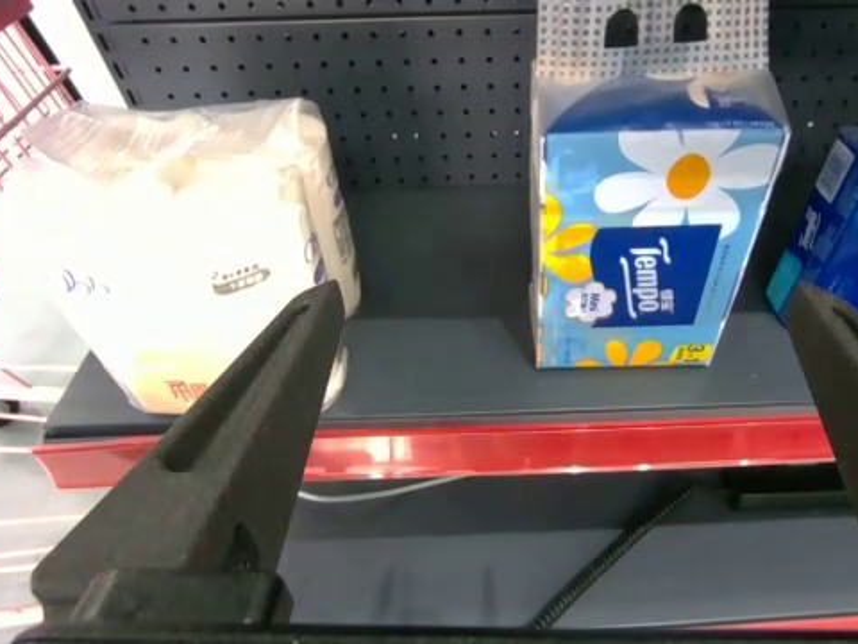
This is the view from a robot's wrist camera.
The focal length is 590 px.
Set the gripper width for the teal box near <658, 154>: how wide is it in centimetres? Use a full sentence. The teal box near <658, 154> is roughly 13.5 centimetres across.
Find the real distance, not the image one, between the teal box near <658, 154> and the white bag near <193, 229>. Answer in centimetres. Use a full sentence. Measured point to point, the teal box near <658, 154> and the white bag near <193, 229> are 25.0 centimetres apart.
